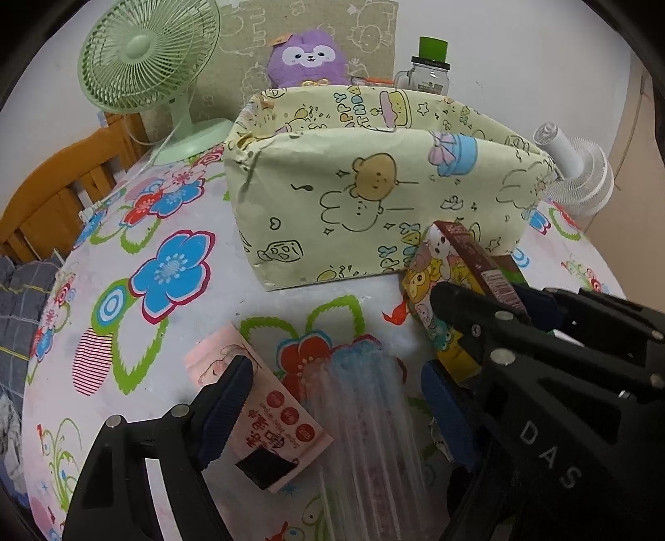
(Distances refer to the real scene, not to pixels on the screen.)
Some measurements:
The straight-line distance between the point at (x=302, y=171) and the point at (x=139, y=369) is 6.1in.
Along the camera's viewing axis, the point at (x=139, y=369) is 4.9in out.
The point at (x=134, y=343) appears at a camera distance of 5.4in.
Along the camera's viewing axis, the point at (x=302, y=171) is 3.6in out.
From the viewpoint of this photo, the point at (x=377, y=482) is 3.7in away.
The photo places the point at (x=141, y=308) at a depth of 6.0in.
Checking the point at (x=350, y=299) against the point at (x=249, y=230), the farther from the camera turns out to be the point at (x=350, y=299).
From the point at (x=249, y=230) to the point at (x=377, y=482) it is 5.3in.
